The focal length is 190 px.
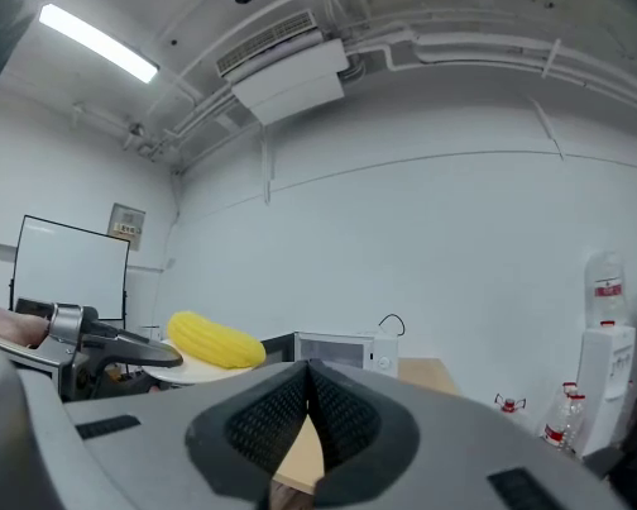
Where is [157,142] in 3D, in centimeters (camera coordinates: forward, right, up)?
(172.8, -196.4, 141.5)

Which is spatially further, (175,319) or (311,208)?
(311,208)

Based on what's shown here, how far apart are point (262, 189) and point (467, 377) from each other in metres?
2.12

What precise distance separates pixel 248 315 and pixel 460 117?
234.9 centimetres

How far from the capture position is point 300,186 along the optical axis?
153.1 cm

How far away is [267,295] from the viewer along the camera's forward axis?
1.46 m

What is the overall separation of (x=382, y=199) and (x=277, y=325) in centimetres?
119.2

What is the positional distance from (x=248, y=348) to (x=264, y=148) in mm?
1943

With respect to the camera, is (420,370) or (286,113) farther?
(286,113)

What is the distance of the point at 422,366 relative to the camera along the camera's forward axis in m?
0.85

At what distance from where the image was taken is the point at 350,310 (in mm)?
1195

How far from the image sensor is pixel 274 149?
1.74 m

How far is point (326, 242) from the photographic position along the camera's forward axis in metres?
1.35

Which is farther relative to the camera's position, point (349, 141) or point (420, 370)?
point (349, 141)

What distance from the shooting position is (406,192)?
1.20m

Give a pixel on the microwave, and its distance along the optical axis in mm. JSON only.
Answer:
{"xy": [336, 348], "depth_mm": 681}

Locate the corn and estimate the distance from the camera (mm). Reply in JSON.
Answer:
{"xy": [215, 341], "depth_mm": 199}

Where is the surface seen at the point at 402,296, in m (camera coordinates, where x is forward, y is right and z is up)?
(1.094, 0.512, -0.251)

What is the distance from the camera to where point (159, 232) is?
2074 millimetres
